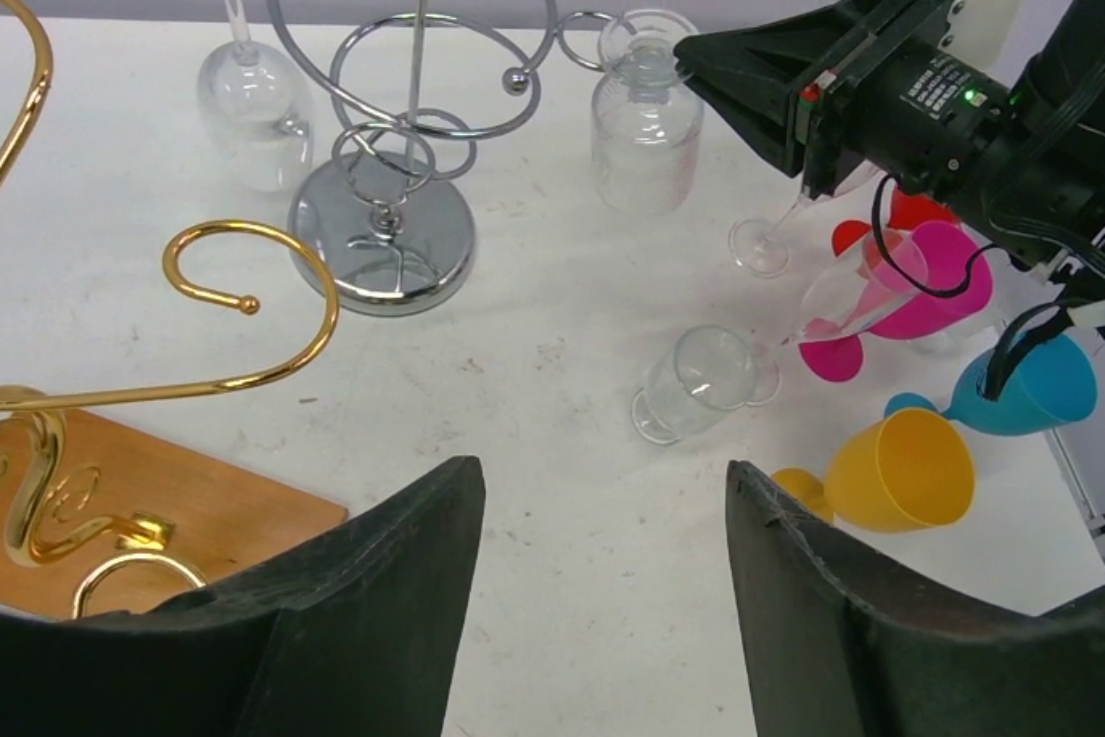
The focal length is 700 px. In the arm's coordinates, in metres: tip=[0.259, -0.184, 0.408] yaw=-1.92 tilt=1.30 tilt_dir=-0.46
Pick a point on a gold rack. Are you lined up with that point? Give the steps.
Gold rack: pixel (55, 491)
Where the gripper would land if it went straight down: (428, 613)
Error right in the image: about -0.186 m
Error up in the image: about 0.033 m
Image right, in the arm's axes = (cos(yaw), sin(yaw)) = (cos(-1.92), sin(-1.92)) = (-0.342, -0.940)
Image up, in the arm's axes = (-sin(yaw), cos(yaw)) = (0.940, -0.342)
Move = error right * image right + error up * image up = -0.186 * (-0.342, -0.940) + 0.033 * (0.940, -0.342) = (0.095, 0.164) m
Goal = tip + move = (0.259, -0.184) + (0.095, 0.164) = (0.354, -0.020) m
Length of the move = sqrt(0.095^2 + 0.164^2) = 0.190 m
Lined up (within 0.02 m)? 0.190 >= 0.02, so no
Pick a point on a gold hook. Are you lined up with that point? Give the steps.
Gold hook: pixel (41, 84)
Where the gripper would land if it went straight down: (428, 613)
Error right in the image: about -0.153 m
Error up in the image: about 0.113 m
Image right, in the arm's axes = (cos(yaw), sin(yaw)) = (cos(-1.92), sin(-1.92)) = (-0.342, -0.940)
Image up, in the arm's axes = (-sin(yaw), cos(yaw)) = (0.940, -0.342)
Move = error right * image right + error up * image up = -0.153 * (-0.342, -0.940) + 0.113 * (0.940, -0.342) = (0.159, 0.105) m
Goal = tip + move = (0.259, -0.184) + (0.159, 0.105) = (0.418, -0.079) m
Length of the move = sqrt(0.159^2 + 0.105^2) = 0.191 m
Lined up (within 0.02 m)? 0.191 >= 0.02, so no
